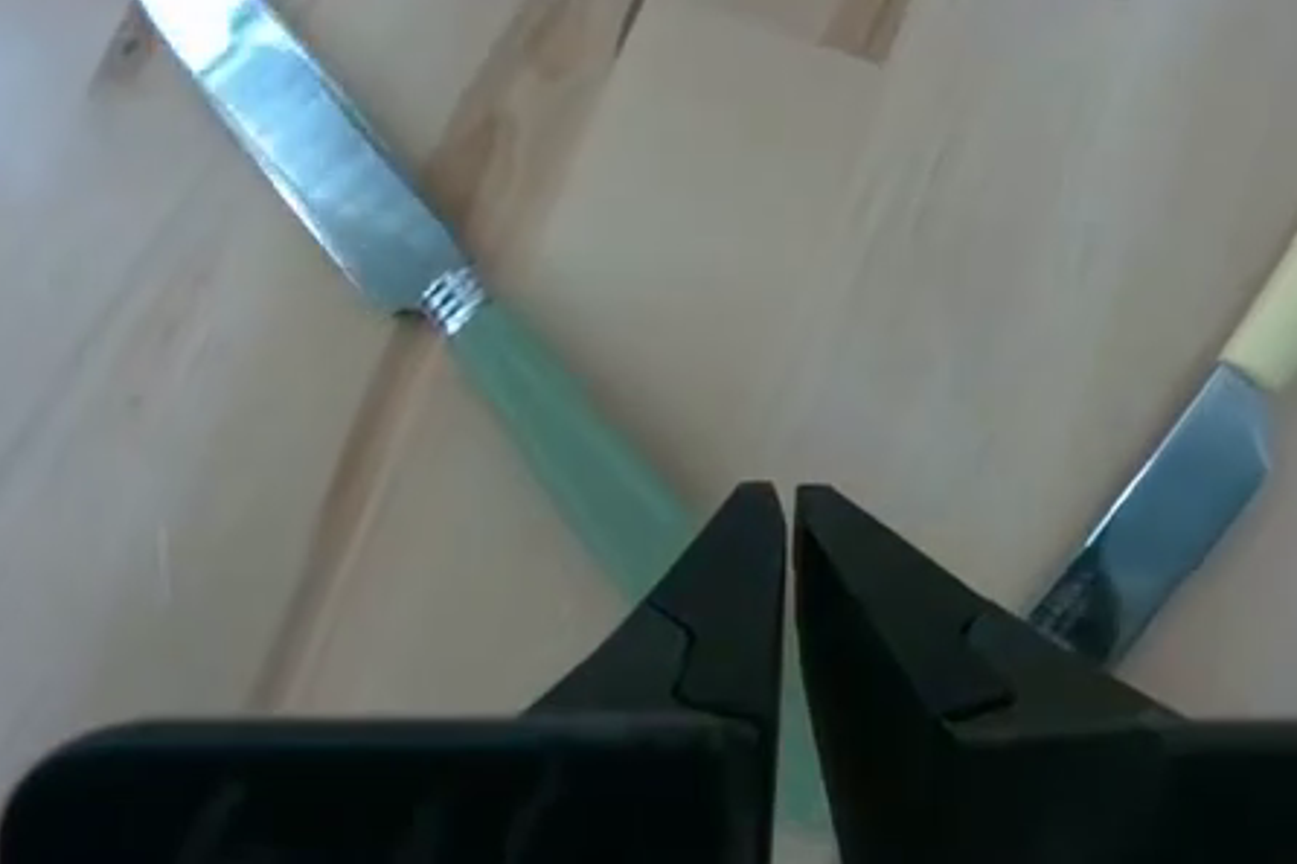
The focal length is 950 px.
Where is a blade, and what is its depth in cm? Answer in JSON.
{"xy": [295, 120], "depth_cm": 16.3}
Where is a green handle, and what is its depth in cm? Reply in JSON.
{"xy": [629, 522], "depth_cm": 15.0}
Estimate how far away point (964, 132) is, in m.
0.160
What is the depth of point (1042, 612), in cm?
14.7
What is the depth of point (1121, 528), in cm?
14.8
